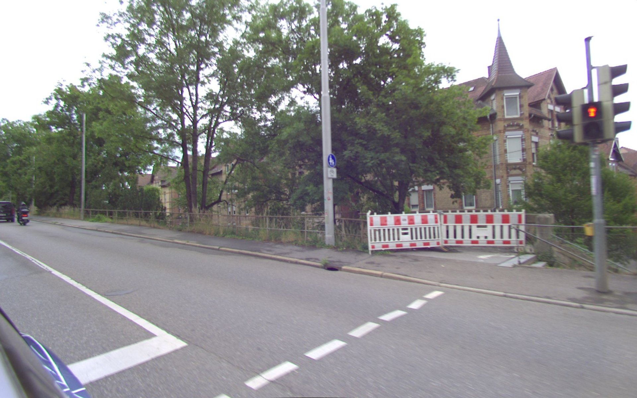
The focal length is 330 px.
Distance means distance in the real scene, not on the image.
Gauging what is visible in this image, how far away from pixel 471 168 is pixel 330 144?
5.12 metres

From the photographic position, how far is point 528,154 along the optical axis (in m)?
23.6

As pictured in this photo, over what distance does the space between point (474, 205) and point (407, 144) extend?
17.6 meters

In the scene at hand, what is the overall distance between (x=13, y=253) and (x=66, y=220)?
23.2 metres

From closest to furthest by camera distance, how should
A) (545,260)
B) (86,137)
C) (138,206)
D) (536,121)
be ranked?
1. (545,260)
2. (138,206)
3. (536,121)
4. (86,137)

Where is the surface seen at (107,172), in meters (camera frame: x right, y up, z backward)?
(-18.53, 2.19, -29.86)

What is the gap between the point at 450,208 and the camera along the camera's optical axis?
27.0 metres

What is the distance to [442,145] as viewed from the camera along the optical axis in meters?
14.2

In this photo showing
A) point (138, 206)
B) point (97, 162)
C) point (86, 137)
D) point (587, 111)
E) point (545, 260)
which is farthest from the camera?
point (86, 137)

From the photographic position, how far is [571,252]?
26.0 ft

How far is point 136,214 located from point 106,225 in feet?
9.06

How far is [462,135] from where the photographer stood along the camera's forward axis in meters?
12.7

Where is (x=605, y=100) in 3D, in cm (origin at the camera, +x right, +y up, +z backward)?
(441, 142, -500)

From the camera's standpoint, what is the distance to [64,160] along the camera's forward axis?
34954 mm

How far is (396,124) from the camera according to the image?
10.9 m

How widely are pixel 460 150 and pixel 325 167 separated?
6660mm

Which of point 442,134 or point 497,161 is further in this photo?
point 497,161

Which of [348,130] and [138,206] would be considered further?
[138,206]

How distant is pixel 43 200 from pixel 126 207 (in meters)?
24.1

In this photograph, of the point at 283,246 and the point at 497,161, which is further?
the point at 497,161

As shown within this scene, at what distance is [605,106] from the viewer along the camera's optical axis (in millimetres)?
5015

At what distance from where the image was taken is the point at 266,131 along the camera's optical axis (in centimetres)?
1506

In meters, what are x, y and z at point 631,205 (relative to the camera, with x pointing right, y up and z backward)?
(9.91, -0.22, -10.30)
